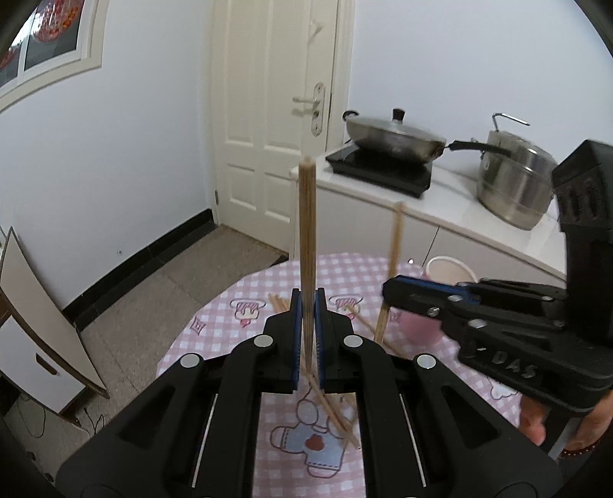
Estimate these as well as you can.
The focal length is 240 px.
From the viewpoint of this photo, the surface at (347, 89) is 85 cm away.
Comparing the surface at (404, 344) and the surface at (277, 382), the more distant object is the surface at (404, 344).
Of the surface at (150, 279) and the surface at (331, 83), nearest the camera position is the surface at (331, 83).
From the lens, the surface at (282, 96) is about 101 cm away.
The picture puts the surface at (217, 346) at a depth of 28 cm.
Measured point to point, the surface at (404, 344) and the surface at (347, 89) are 95 cm apart.
